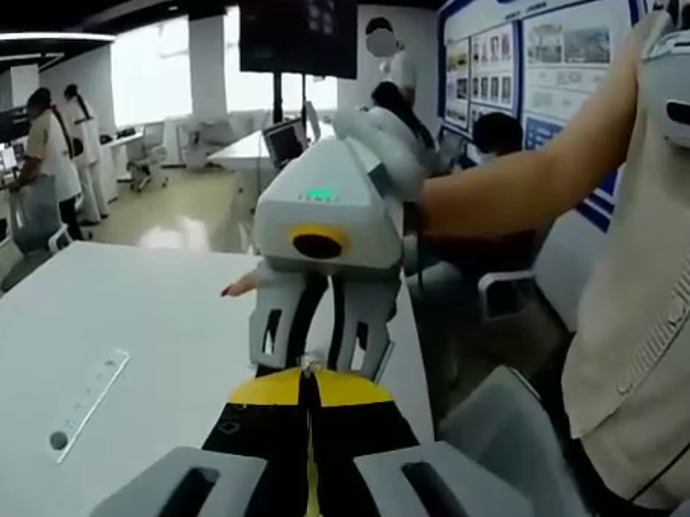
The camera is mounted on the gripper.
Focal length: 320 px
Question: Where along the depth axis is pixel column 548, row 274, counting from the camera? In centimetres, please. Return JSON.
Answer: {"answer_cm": 193}

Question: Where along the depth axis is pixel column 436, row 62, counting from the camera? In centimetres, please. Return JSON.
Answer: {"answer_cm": 387}

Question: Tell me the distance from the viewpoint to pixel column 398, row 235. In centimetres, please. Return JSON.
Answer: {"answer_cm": 16}

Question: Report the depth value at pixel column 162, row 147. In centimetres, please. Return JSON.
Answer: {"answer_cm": 390}

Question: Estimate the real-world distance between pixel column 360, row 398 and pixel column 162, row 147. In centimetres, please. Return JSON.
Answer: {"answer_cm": 490}

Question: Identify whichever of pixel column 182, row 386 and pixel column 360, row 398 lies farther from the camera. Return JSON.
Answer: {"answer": "pixel column 182, row 386"}

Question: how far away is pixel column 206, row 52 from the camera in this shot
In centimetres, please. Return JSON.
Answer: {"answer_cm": 383}

